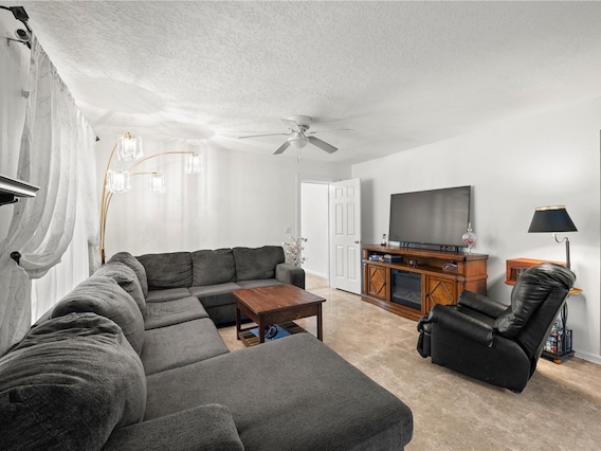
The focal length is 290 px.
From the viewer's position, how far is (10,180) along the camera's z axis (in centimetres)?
103

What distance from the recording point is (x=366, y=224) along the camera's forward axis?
5.42 m

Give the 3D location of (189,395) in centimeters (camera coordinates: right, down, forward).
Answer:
(-53, 82, 142)

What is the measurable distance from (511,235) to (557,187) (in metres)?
0.67

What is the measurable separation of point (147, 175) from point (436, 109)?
3774mm

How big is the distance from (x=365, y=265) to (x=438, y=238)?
1.28m

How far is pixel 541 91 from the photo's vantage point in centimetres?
246

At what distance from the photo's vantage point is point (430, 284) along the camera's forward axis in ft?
11.9

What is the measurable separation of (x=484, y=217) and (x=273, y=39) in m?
3.21

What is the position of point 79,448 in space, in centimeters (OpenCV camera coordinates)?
(-58, 59, 78)

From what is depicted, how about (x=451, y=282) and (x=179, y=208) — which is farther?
(x=179, y=208)

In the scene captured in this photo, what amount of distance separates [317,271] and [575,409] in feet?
17.5

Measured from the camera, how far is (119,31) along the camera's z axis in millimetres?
1757

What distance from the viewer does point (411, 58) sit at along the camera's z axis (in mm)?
1984

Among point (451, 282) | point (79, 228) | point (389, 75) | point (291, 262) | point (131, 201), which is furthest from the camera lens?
point (291, 262)

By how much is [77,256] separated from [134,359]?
204 centimetres

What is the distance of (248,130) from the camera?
3603 mm

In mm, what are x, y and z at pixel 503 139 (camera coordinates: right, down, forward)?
(2409, -1023, 3318)

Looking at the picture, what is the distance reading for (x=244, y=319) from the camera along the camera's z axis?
374 centimetres

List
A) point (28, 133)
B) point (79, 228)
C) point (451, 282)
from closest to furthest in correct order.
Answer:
point (28, 133), point (79, 228), point (451, 282)

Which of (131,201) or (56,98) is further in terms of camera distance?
(131,201)

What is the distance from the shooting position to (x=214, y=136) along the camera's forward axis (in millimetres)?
3886
